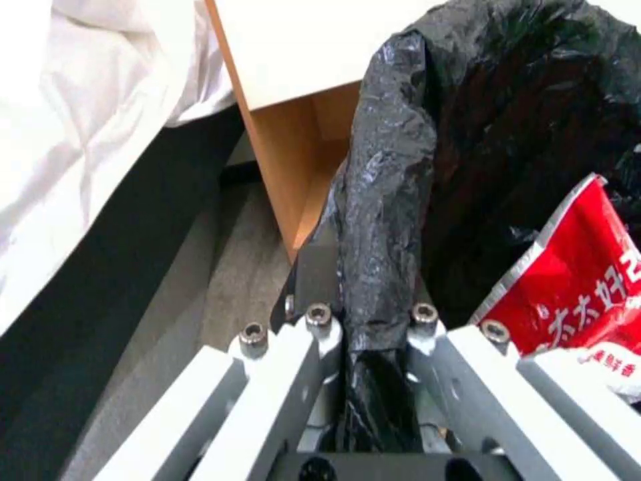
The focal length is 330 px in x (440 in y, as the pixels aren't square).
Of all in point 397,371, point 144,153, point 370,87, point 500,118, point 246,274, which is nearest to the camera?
point 397,371

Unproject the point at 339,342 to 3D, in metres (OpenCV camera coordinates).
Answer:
(0.005, 0.021, 0.091)

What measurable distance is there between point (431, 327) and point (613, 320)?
0.155 m

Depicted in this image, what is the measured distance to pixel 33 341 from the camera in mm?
273

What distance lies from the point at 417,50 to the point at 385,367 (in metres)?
0.091

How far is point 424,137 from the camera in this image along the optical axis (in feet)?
0.359

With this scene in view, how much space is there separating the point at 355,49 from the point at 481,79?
28.6 centimetres

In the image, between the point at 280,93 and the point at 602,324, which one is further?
the point at 280,93

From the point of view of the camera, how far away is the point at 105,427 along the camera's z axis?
358 mm

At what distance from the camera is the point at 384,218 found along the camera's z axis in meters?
0.098

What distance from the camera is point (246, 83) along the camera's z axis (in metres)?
0.451

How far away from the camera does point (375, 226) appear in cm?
9.7

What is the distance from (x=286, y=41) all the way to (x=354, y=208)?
36.1 centimetres

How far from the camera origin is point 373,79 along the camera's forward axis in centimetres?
12.1

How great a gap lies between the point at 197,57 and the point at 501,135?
404 mm

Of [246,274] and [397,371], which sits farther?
[246,274]

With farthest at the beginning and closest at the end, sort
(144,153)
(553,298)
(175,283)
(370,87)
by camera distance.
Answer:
(175,283) > (144,153) > (553,298) > (370,87)

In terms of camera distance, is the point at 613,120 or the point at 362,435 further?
the point at 613,120

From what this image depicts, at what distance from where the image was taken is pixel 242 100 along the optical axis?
0.466 metres

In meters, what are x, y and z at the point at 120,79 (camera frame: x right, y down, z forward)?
(-0.179, -0.108, 0.288)

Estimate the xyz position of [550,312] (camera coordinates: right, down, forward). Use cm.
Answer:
(15.3, 3.6, 21.4)

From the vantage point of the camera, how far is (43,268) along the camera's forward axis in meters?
0.252

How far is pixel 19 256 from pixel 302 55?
0.327m
